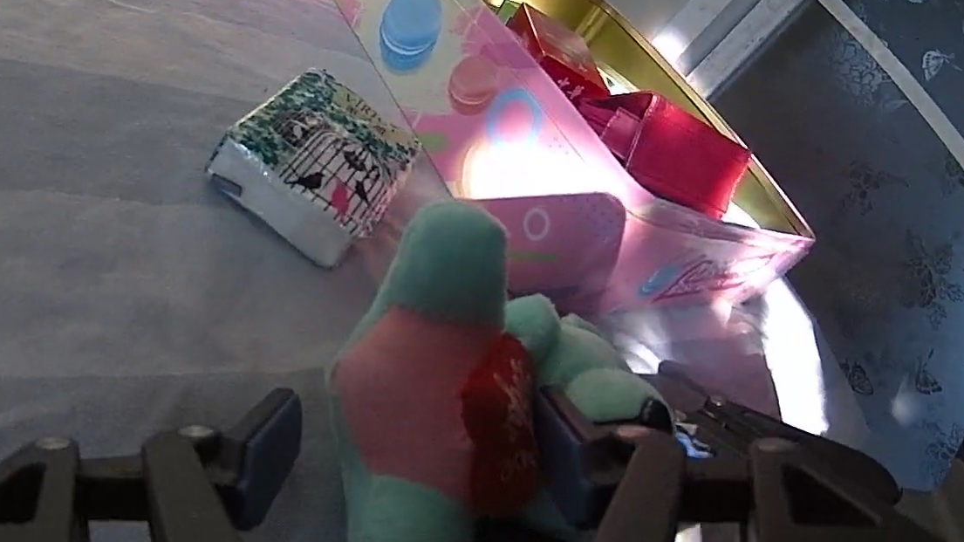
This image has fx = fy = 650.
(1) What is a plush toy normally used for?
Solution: Playing or cuddling
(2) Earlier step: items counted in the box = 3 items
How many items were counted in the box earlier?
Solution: 3 items
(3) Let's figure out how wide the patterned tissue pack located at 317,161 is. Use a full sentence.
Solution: The patterned tissue pack located at 317,161 is approximately 5.7 centimeters in width.
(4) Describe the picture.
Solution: A gripper is at a green and pink plush toy on a pale cloth-like surface, near a small pack with a birdcage design and an open pink box holding red items.
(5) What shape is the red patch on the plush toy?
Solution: Heart-shaped
